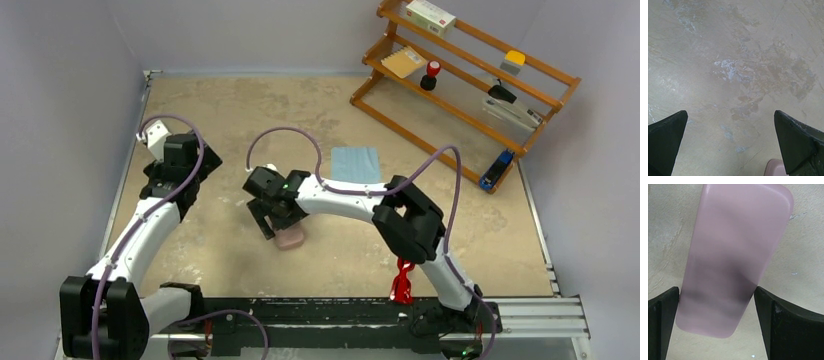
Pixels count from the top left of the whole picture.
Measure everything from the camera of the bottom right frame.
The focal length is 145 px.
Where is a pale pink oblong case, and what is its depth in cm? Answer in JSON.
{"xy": [735, 254], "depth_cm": 12.2}
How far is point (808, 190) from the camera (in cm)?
12.3
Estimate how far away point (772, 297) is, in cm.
10.9
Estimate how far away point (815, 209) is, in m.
0.130
